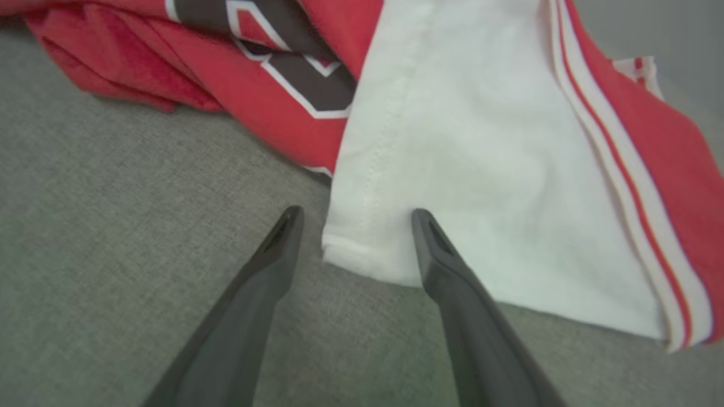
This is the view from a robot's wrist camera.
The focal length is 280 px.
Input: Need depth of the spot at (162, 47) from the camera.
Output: Approx. 8.7 cm
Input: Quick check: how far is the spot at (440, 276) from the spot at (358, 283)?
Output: Approx. 3.3 cm
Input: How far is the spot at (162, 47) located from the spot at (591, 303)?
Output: Approx. 19.0 cm
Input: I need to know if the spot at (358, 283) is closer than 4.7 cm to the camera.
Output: No
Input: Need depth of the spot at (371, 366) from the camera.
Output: Approx. 9.4 cm
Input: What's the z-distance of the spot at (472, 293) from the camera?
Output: Approx. 7.1 cm
